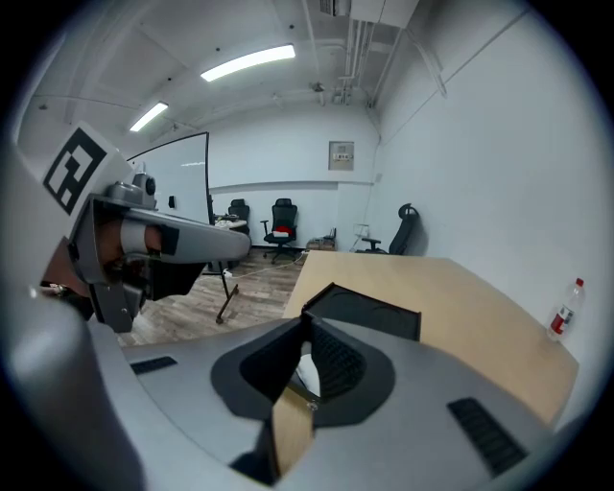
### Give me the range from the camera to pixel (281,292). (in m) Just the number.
1.883

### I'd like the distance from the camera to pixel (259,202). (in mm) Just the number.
3051

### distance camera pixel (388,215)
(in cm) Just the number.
200.8

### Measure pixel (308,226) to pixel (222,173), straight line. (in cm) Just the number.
240.9

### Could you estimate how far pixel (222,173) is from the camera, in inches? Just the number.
113.0

